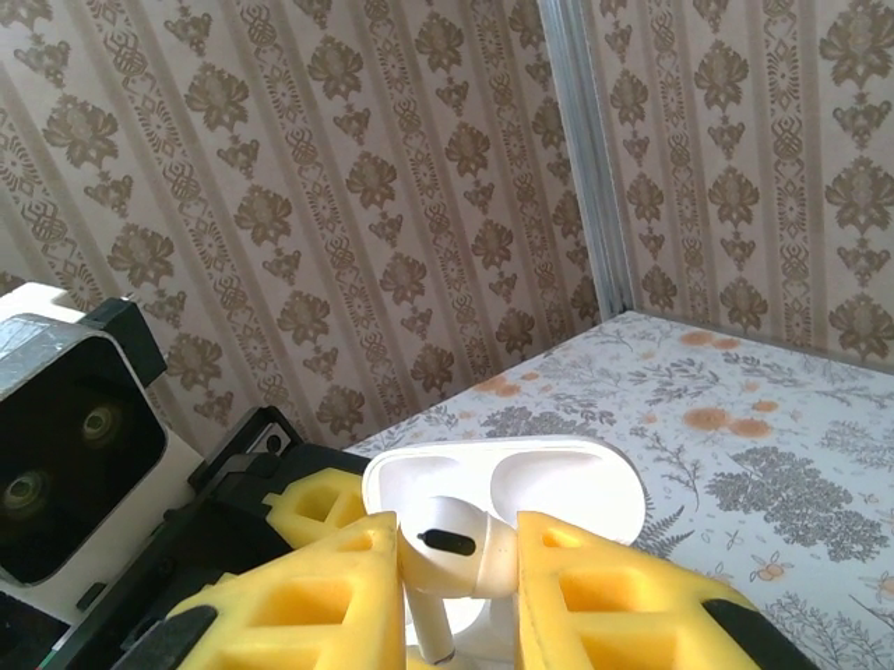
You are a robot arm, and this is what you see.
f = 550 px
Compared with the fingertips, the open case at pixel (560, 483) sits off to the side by 2 centimetres right.
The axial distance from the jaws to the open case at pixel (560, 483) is 1 centimetre.
